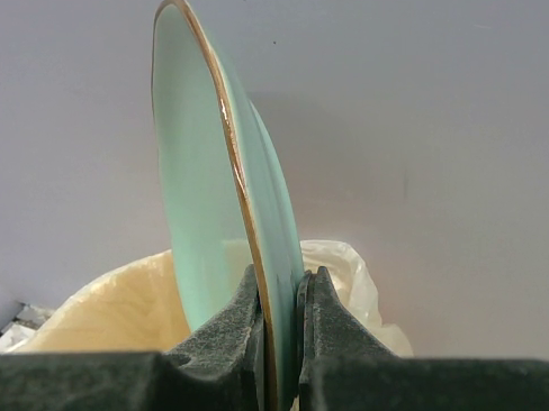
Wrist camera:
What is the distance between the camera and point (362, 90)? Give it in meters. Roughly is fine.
0.23 m.

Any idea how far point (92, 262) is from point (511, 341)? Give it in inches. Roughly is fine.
18 in.

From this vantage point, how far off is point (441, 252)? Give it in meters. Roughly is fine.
0.28 m.

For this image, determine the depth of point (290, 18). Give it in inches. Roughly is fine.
9 in.

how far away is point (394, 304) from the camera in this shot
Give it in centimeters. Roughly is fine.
33 cm.

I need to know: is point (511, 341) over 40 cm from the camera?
No.

